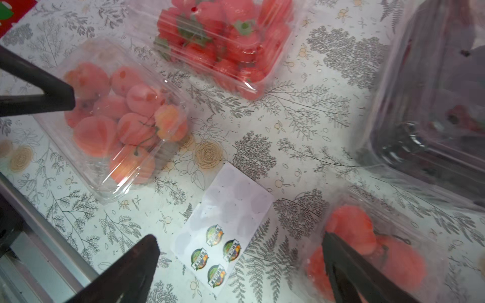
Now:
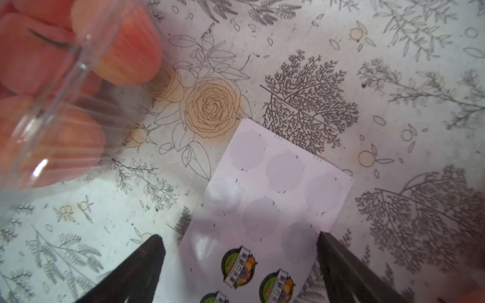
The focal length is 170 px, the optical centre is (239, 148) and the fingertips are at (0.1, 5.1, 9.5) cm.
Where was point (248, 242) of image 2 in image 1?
[221, 223]
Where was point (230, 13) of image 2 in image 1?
[221, 110]
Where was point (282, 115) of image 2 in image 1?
[241, 160]
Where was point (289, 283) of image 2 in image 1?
[238, 247]
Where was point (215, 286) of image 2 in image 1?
[201, 245]
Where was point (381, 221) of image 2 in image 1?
[284, 214]
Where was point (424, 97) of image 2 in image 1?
[305, 156]
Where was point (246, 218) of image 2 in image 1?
[221, 210]
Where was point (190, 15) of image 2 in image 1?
[202, 109]
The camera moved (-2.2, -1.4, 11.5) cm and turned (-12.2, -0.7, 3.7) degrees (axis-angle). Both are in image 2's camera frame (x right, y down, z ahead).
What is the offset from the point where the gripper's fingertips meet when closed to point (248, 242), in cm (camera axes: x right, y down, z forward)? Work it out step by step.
Same point in image 1: (221, 223)
Lens distortion: small
Without the rotation = (221, 223) rotated by (12.2, 0.7, -3.7) degrees = (228, 184)
Shift in y = 184 - 242 = -58 px
Pixels from centre = 184 - 148 = 36 px
Depth = (focal length · move down - pixels from centre · move ahead) / shift = (170 · (-1.4) - 36 · 11.5) / (-58) = (-238 - 414) / (-58) = -652 / (-58) = 11.2 cm
Right of the camera ≈ 0.6 cm
Down from the camera ≈ 5.8 cm
Offset = (right, down, depth) - fingertips = (0.6, 5.8, 11.2) - (0.1, 5.1, 9.5) = (0.5, 0.7, 1.7) cm
Between the fingers? maybe
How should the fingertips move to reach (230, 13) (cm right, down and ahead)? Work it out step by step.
Same point in image 1: (221, 110)
Lens distortion: small
Without the rotation = (221, 110) rotated by (12.2, 0.7, -3.7) degrees = (218, 71)
Shift in y = 71 - 13 = 58 px
Pixels from centre = 71 - 148 = -77 px
Depth = (focal length · move down - pixels from centre · move ahead) / shift = (170 · (-1.4) - (-77) · 11.5) / 58 = (-238 - (-885.5)) / 58 = 647.5 / 58 = 11.2 cm
Right of the camera ≈ -0.6 cm
Down from the camera ≈ -8.3 cm
Offset = (right, down, depth) - fingertips = (-0.6, -8.3, 11.2) - (0.1, 5.1, 9.5) = (-0.7, -13.4, 1.7) cm
Between the fingers? no
